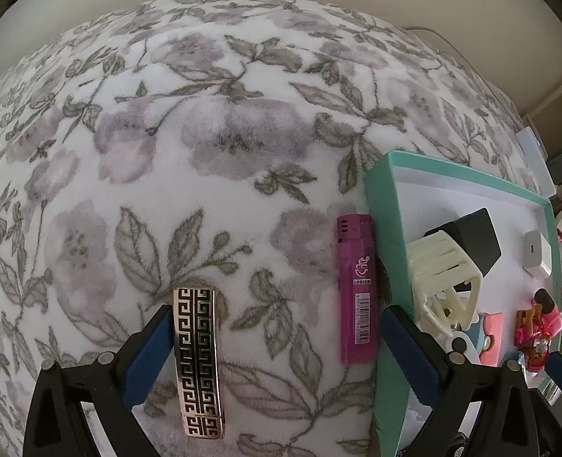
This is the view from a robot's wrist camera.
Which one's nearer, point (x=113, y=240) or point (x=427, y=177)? Point (x=113, y=240)
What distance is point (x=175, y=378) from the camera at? 99 mm
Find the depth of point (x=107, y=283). 107 mm
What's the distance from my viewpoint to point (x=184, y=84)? 146 mm
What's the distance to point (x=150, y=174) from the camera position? 127 mm
